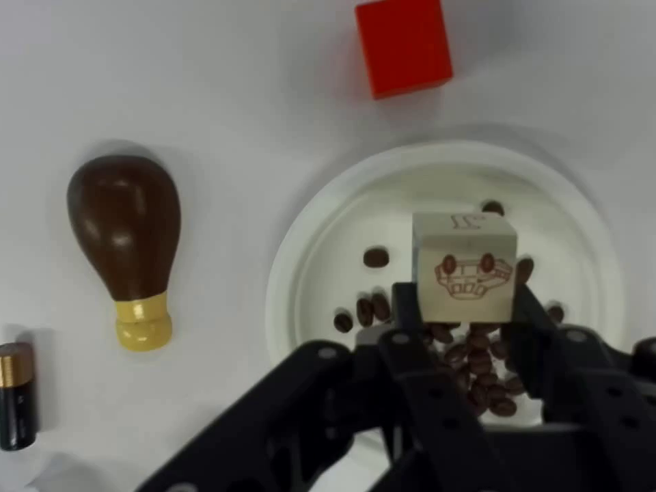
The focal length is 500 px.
**what is distance of the plate at (x=283, y=294) to the camera**
21.6 cm

**What's the distance to the spot at pixel (x=341, y=120) from the camera position?**
20.4 cm

**Depth to the spot at pixel (x=501, y=136), please.**
19.9 cm

**In this picture, how far from the camera is the spot at pixel (x=631, y=439)?**
7.9 cm

**Can you tell how far the cube at (x=467, y=273) is from the camera?**
14.9 cm

**Say how far the plate at (x=283, y=294) is from the cube at (x=467, y=273).**
9.1 cm

**closer one? the spot at pixel (x=433, y=65) / the spot at pixel (x=561, y=119)**
The spot at pixel (x=433, y=65)

